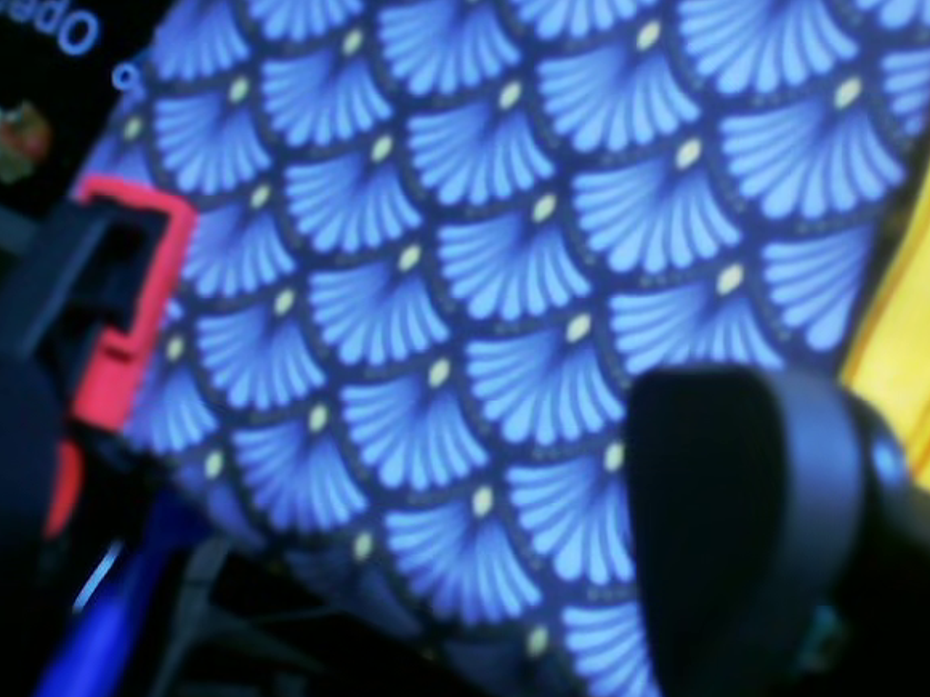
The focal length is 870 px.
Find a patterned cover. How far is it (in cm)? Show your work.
Location: (539, 114)
Opposite edges: (148, 66), (848, 336)
Size in pixels = √((848 - 148)² + (336 - 66)²) = 750 px
Actual size ≈ 16.4 cm
Distance = focal length · actual size / size in pixels = 870 · 16.4 / 750 = 19.0 cm
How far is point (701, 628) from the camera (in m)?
0.076
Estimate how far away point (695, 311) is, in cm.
16.8
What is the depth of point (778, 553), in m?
0.067
